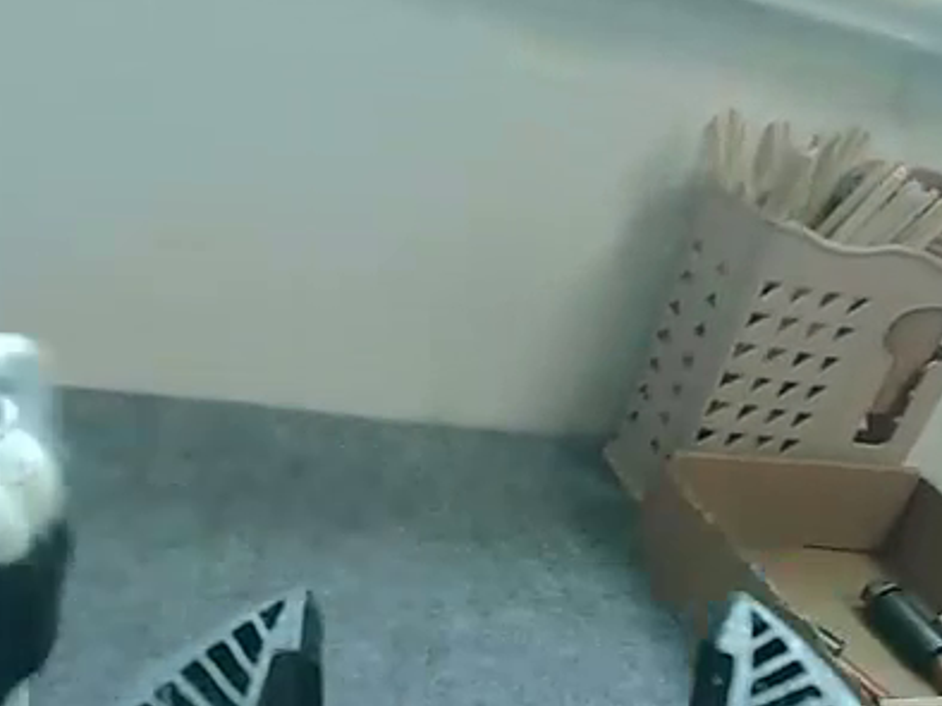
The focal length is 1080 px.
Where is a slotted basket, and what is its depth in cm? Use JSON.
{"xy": [768, 360], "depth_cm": 50.9}
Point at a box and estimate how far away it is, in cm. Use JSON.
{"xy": [783, 530], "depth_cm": 55.0}
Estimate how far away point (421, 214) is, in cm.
50.1
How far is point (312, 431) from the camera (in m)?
0.513
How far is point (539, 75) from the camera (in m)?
0.481
